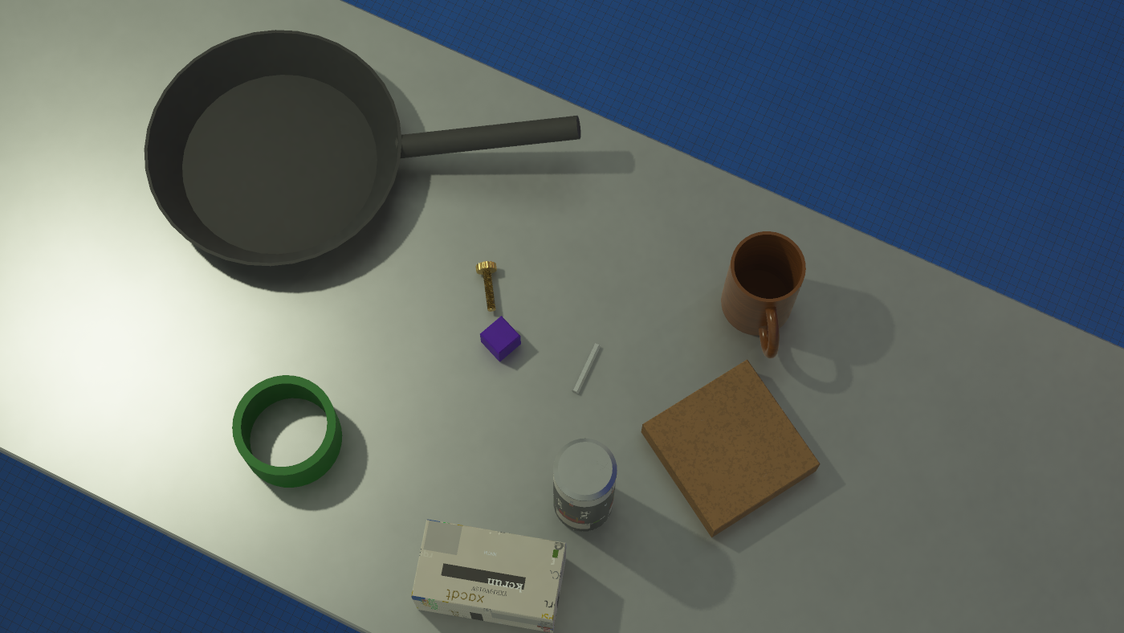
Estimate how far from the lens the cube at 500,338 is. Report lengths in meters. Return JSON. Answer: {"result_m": 1.59}
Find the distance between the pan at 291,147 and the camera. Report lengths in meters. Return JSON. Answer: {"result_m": 1.67}
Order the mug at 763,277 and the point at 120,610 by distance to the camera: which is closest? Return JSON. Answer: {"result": "mug at 763,277"}
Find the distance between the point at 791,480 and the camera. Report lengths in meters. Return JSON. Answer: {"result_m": 1.54}
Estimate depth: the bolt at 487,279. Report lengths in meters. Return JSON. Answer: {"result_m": 1.62}
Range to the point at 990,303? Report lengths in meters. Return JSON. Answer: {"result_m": 1.63}
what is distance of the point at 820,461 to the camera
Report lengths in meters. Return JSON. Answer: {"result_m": 1.58}
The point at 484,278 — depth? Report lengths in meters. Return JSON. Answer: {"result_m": 1.62}
